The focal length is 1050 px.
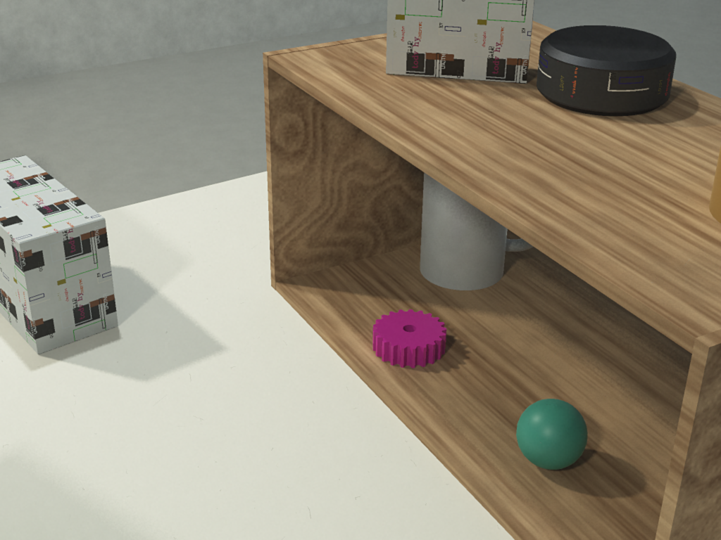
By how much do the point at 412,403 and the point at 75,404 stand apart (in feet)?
0.74

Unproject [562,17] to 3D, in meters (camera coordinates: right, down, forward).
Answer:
(0.900, -1.122, 4.677)

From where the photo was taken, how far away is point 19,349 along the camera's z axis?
76.6 centimetres

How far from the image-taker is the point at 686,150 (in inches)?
23.88

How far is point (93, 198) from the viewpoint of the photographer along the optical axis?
301.6 centimetres

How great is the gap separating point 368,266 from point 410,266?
3.5cm

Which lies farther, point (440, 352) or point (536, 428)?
point (440, 352)

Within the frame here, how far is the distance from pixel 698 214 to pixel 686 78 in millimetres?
3676

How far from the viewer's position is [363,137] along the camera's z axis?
0.82 metres

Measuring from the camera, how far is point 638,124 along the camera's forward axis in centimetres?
64.2

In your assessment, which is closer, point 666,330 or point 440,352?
point 666,330

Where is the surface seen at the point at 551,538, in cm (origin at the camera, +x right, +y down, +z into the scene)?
(10.8, 15.2, 59.2)

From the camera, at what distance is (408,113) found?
654 millimetres

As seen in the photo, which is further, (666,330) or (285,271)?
(285,271)

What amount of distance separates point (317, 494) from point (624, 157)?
26.8 cm

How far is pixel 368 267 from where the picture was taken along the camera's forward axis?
0.86 m

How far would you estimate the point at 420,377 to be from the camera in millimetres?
727
